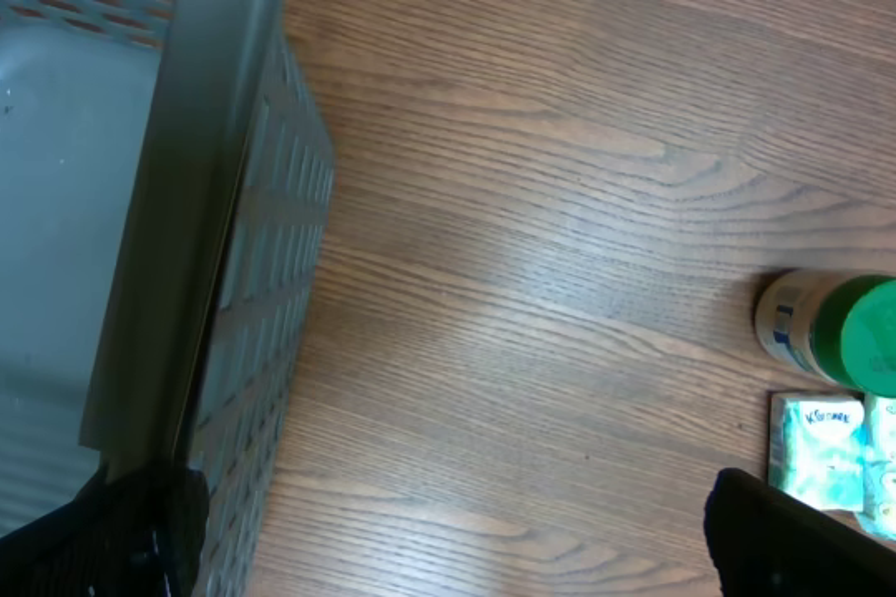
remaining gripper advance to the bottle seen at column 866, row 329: 18 centimeters
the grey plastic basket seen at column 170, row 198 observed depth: 10 centimeters
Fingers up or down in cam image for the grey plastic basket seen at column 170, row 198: Up
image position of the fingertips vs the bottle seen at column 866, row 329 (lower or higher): Lower
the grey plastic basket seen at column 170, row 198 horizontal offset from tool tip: 5 centimeters to the left
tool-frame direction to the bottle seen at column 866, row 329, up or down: Down
